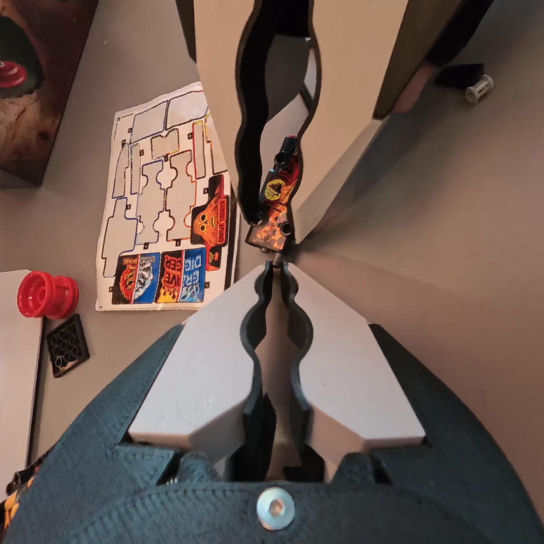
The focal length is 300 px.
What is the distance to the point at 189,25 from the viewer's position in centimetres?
11.3

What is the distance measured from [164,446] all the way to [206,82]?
0.398 ft

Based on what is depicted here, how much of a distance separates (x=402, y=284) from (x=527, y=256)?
46 millimetres

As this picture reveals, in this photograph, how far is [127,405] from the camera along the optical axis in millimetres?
68

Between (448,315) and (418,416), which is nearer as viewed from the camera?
(418,416)

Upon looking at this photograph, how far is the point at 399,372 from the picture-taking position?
0.248 ft

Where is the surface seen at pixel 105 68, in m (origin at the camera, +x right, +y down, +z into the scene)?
(-0.126, -0.152, 0.252)

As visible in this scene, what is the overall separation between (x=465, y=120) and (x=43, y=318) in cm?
27.7

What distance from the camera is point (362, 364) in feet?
0.257

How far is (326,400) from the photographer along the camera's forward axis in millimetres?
68

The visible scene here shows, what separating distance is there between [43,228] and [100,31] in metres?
0.163

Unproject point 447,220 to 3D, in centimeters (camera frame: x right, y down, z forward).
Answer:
(7.6, -2.1, 13.1)

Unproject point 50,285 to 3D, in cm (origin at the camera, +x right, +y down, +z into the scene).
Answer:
(-14.0, 1.1, 19.8)

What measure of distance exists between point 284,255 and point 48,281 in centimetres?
15.5

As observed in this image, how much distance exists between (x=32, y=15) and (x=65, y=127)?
0.225 feet

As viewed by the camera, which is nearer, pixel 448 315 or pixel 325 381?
pixel 325 381

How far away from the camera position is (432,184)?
137mm

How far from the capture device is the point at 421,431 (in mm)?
61

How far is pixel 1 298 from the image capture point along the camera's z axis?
0.790ft

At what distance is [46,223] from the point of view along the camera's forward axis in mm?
243
